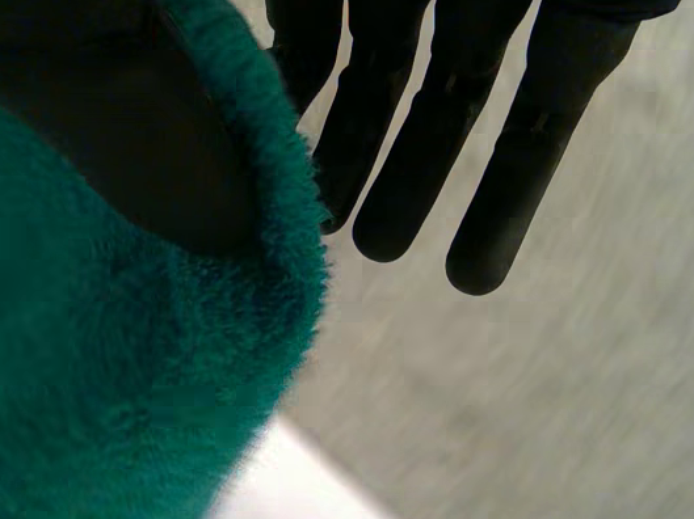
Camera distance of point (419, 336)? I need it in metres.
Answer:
Roughly 0.635 m from the viewpoint.
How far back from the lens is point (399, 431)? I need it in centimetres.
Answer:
It's roughly 64.4 cm from the lens.
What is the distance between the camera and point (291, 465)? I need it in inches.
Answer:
Estimated at 22.6 in.
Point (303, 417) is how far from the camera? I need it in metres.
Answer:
Point (303, 417) sits about 0.661 m away.
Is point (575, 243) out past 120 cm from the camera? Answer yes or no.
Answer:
No.
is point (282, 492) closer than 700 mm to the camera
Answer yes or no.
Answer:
Yes.
